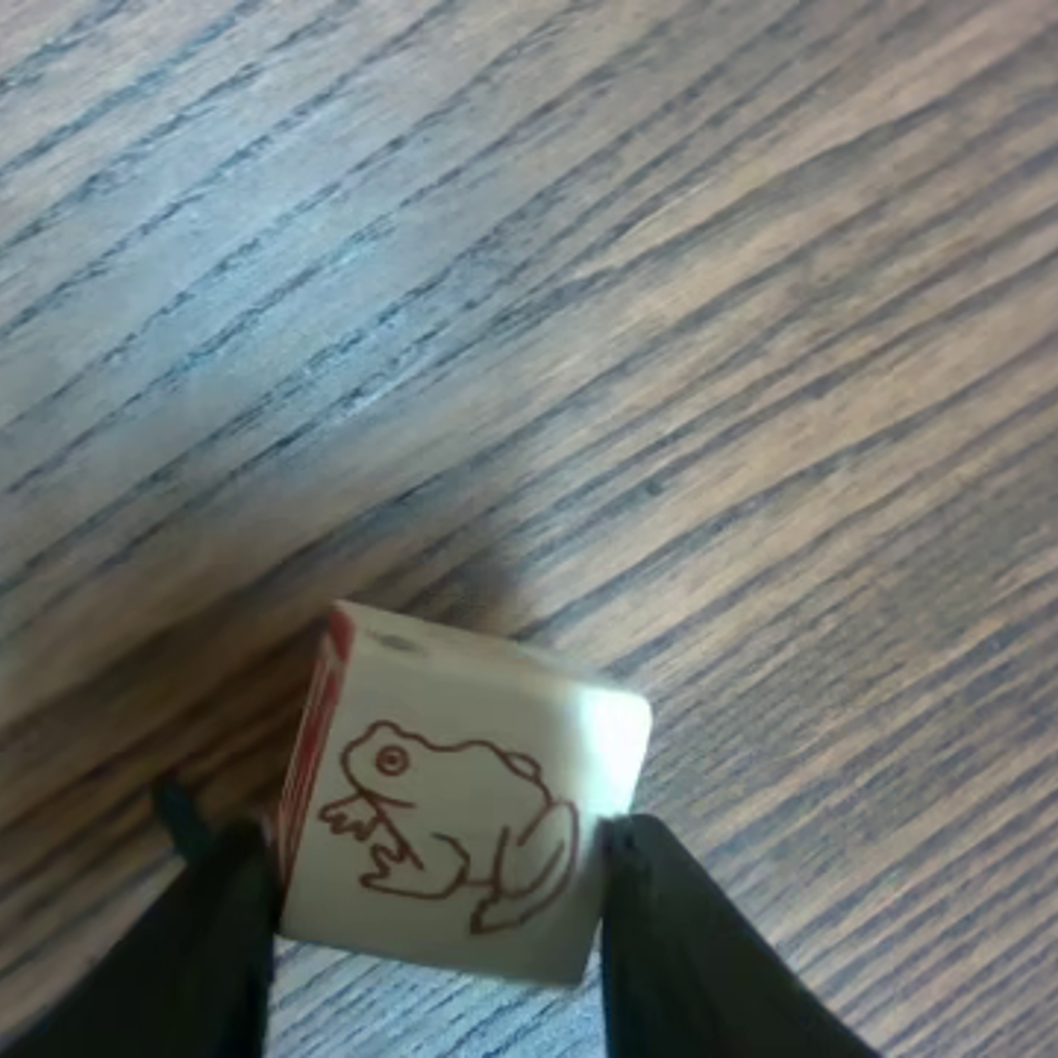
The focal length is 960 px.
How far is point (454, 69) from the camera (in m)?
0.12
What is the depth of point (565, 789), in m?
0.09
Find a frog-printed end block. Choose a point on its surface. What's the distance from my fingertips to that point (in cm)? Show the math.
Where the fingertips would meet: at (416, 868), depth: about 9.5 cm
Frog-printed end block: at (471, 745), depth: about 8.8 cm
Ahead = object depth - fingertip depth = 8.8 - 9.5 = -0.7 cm
Right of the fingertips: about 0.5 cm
Down from the fingertips: about -1.4 cm
Straight-line distance = sqrt(ahead^2 + right^2 + down^2) = sqrt((-0.7)^2 + 0.5^2 + (-1.4)^2) = 1.6 cm
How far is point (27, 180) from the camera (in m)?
0.11
